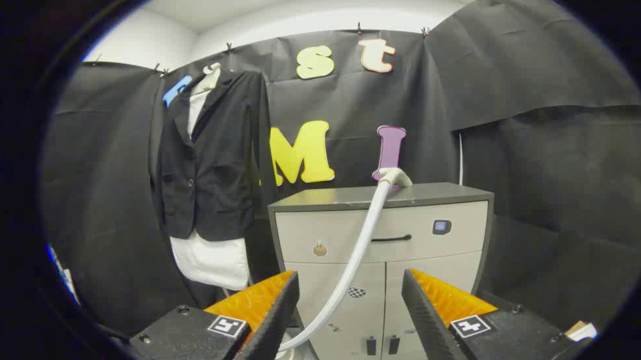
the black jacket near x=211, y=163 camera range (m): 0.561
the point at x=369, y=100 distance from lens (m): 0.927
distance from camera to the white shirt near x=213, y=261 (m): 0.519
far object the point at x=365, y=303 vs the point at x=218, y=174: point at x=218, y=174
